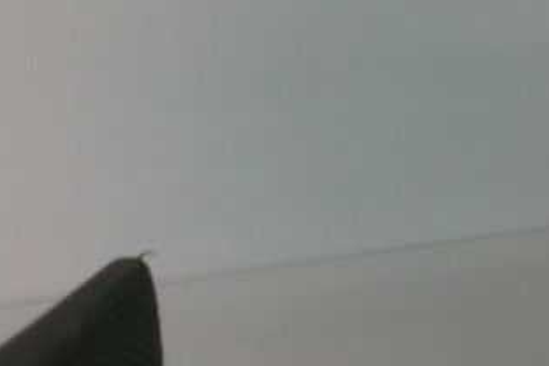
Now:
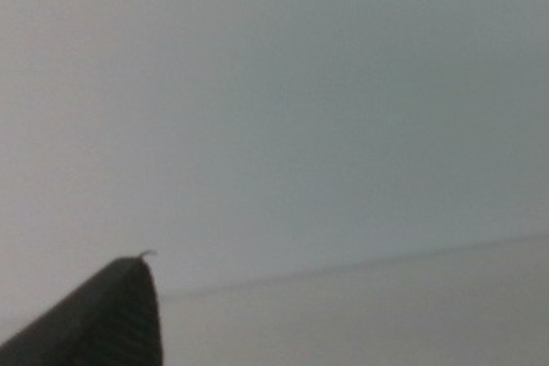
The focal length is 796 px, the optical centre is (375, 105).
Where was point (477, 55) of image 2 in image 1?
[477, 49]
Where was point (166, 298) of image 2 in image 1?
[157, 285]
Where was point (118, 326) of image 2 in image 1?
on the gripper
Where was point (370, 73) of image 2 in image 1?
[368, 64]
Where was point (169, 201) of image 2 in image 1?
[163, 188]
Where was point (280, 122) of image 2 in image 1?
[277, 111]
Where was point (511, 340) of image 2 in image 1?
[503, 336]
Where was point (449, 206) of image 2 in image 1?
[444, 200]
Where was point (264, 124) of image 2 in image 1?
[261, 112]
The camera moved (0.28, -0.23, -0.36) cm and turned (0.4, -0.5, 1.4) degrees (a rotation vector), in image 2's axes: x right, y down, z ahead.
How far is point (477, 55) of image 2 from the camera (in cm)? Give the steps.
In image 1: (477, 49)
Lens distortion: small
Without the rotation = (477, 49) rotated by (-0.4, 0.5, -1.4) degrees = (483, 52)
Parallax in x = 483 − 477 = 6 px, too small to triangulate
Depth by eye ≈ 59.3 cm
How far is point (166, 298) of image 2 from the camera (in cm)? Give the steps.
In image 1: (157, 285)
Lens distortion: small
Without the rotation = (157, 285) rotated by (-0.4, 0.5, -1.4) degrees = (169, 296)
Parallax in x = 169 − 166 = 3 px, too small to triangulate
Depth by eye ≈ 61.6 cm
